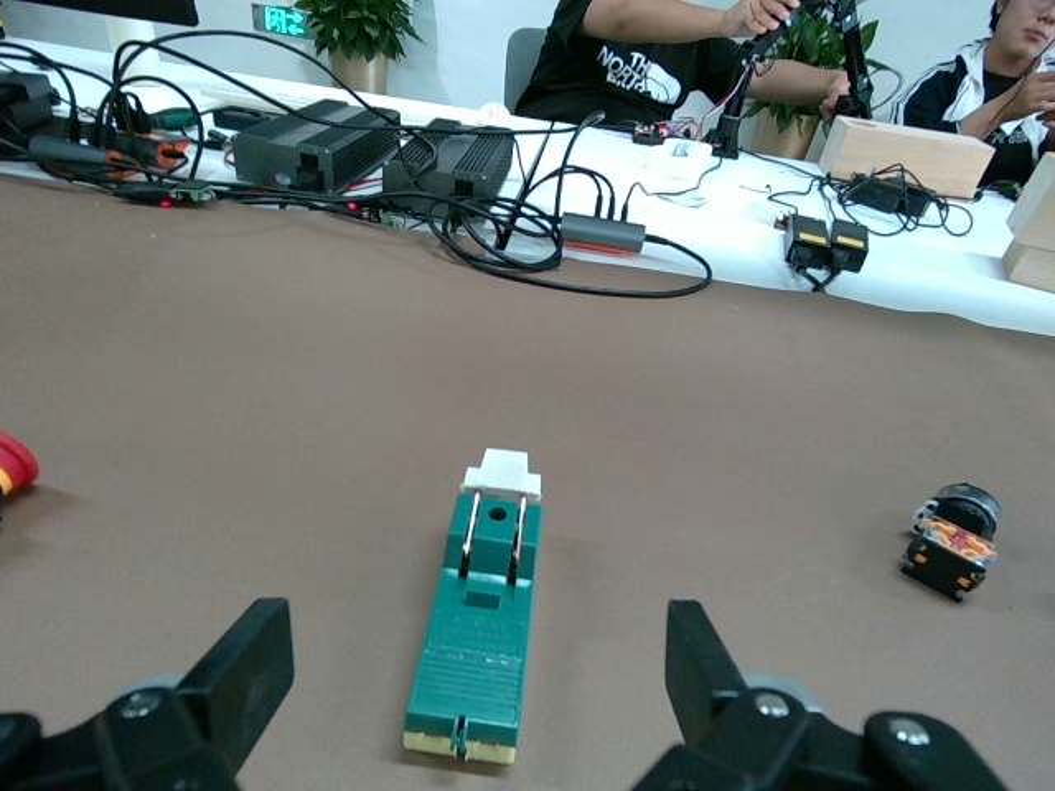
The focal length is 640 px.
<question>How long is the load switch at (x=475, y=633) in actual size? Measure in metres. Answer in JSON.</question>
<answer>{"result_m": 0.139}</answer>
<question>please estimate depth for the load switch at (x=475, y=633)
Measure in metres. Answer in JSON.</question>
<answer>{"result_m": 0.263}</answer>
<question>Judging by the image, how wide do you think the load switch at (x=475, y=633) is? Measure in metres. Answer in JSON.</question>
<answer>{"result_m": 0.042}</answer>
